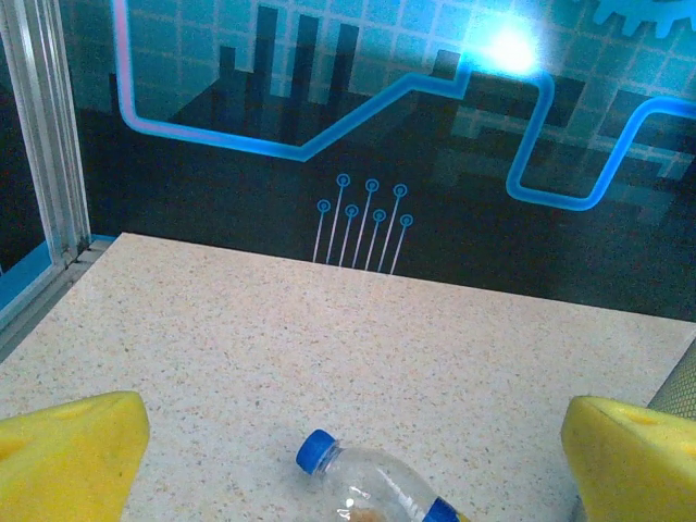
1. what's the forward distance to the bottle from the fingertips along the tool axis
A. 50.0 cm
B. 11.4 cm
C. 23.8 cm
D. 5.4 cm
B.
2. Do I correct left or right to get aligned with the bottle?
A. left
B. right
B.
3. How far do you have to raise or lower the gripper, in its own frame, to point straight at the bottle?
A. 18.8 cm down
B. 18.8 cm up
A.
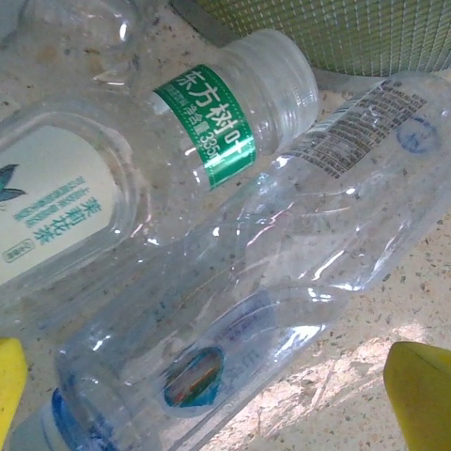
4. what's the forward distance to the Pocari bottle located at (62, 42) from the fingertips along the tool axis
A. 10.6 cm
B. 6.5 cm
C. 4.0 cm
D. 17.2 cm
A.
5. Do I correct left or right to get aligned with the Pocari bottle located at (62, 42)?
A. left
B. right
A.
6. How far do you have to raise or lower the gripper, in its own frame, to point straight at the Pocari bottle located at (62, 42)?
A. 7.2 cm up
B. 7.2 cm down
A.
